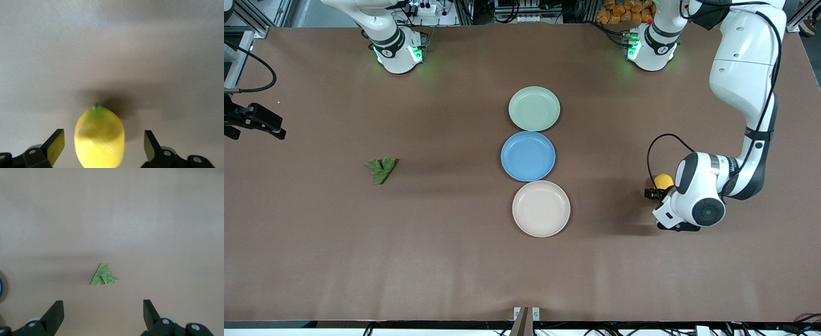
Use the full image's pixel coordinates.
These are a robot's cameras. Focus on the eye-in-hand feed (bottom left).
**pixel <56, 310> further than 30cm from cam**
no

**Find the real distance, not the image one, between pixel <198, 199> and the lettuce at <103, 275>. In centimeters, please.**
55.3cm

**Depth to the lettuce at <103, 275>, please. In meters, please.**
0.615m

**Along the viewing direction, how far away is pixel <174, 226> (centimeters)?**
61.8cm

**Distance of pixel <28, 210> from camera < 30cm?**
no

